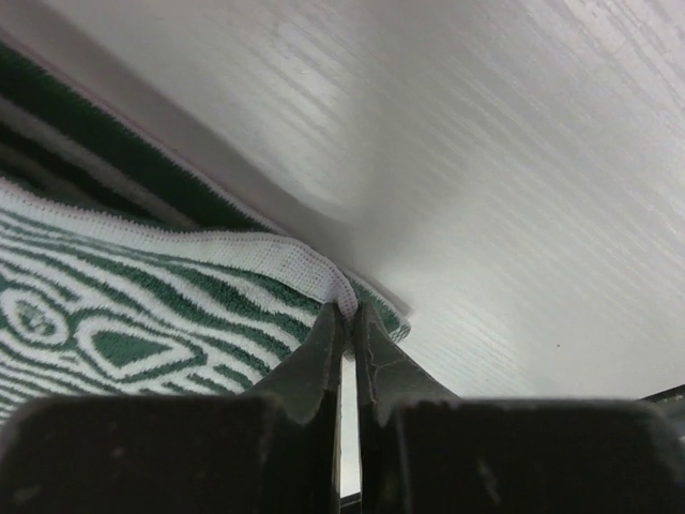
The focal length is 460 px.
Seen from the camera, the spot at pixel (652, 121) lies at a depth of 11 centimetres.
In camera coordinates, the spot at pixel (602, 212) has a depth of 13 centimetres.
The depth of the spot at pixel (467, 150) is 12 centimetres.
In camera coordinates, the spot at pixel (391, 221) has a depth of 14 centimetres.
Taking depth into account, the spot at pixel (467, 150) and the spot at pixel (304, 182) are 5 centimetres apart.
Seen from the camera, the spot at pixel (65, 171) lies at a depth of 14 centimetres.
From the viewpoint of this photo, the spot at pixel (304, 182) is 13 centimetres away.
